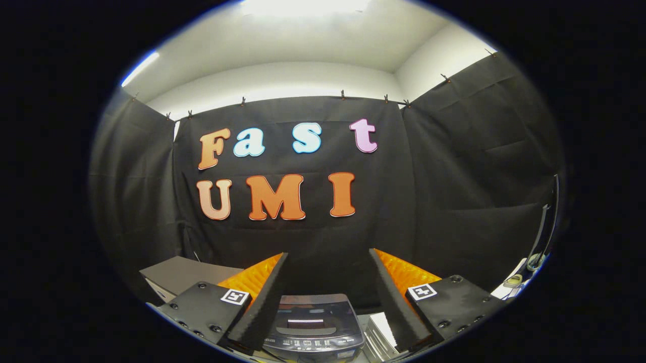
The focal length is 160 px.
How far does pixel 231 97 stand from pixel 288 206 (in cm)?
123.9

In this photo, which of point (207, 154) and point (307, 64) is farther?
point (307, 64)

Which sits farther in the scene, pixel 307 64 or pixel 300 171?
pixel 307 64

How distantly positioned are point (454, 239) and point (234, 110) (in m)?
1.897

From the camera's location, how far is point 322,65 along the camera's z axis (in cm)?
133.5

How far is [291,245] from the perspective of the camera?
971mm

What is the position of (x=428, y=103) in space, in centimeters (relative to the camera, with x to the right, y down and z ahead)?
(78.1, -72.2, 91.2)

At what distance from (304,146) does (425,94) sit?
1.099m

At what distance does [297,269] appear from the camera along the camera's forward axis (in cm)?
95.3

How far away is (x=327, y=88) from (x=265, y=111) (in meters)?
0.682

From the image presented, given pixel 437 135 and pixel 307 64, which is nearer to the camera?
pixel 437 135

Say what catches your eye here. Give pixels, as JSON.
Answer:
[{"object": "thin bent stand", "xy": [542, 229]}, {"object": "small top-loading washing machine", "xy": [315, 330]}]

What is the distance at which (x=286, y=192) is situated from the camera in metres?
0.997

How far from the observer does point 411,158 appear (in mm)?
1089

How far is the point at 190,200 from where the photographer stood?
0.880m

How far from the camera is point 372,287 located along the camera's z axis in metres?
0.998

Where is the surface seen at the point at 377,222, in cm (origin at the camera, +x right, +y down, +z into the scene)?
(34.3, 30.0, 105.0)

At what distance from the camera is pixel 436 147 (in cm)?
92.0
